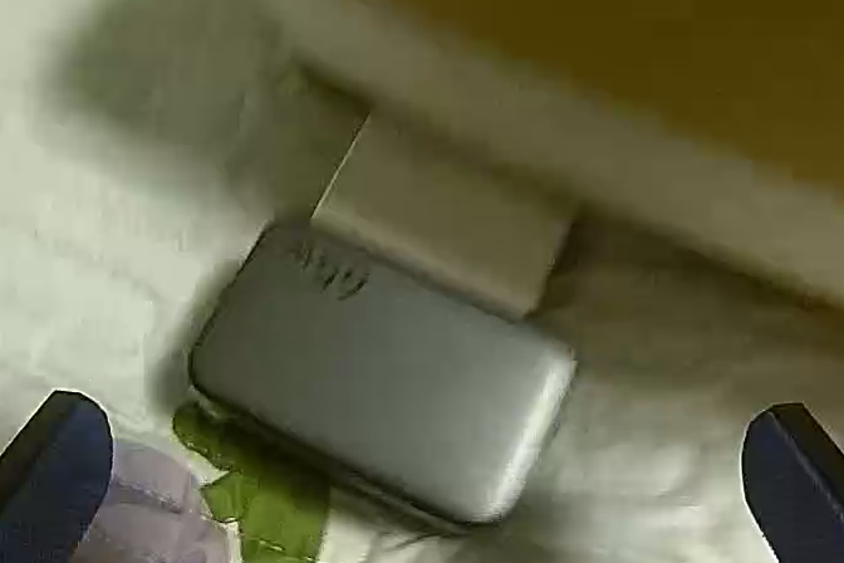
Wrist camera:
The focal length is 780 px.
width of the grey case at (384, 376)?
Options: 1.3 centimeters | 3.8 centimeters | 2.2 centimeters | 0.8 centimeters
3.8 centimeters
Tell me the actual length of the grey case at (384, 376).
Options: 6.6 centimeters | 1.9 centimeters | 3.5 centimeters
6.6 centimeters
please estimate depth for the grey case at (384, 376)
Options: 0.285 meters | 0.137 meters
0.137 meters
